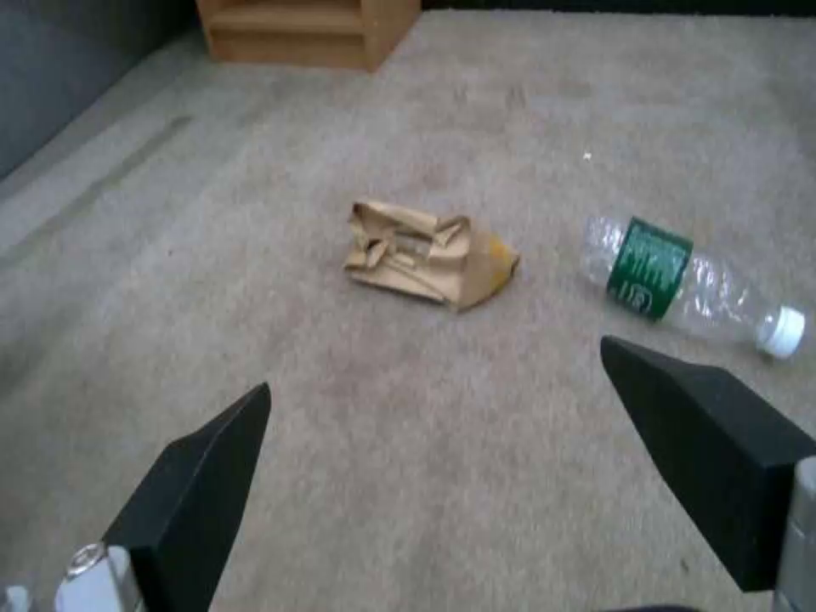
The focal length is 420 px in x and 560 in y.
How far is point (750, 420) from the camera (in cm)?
8.1
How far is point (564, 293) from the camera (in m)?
0.414
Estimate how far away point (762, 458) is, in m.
0.073
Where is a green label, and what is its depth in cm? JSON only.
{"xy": [672, 274], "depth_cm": 34.9}
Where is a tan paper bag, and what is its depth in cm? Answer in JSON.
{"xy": [425, 252], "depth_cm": 40.9}
